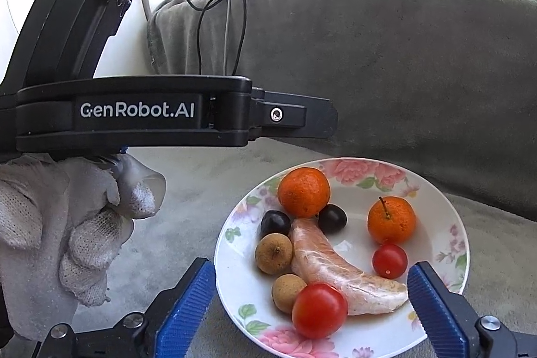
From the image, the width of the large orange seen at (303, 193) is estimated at 4.1 cm.
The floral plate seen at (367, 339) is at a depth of 14.5 cm.
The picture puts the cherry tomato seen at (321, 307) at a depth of 14.3 cm.
